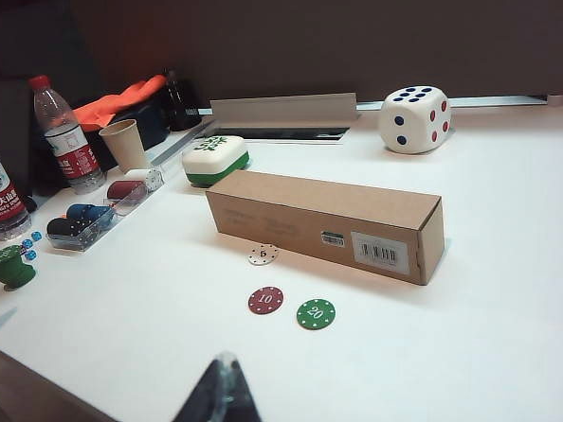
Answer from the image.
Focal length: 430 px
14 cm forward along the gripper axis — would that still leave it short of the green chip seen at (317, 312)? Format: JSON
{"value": true}
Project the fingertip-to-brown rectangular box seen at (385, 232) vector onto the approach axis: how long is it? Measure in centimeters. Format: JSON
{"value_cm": 28.1}
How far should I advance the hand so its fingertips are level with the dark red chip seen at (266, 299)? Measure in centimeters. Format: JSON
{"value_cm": 27.3}
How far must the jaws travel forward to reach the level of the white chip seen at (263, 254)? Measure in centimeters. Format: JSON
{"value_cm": 35.4}
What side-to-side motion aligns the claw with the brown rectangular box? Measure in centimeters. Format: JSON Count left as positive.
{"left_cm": -12.1}
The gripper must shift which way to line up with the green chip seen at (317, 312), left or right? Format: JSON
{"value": "right"}
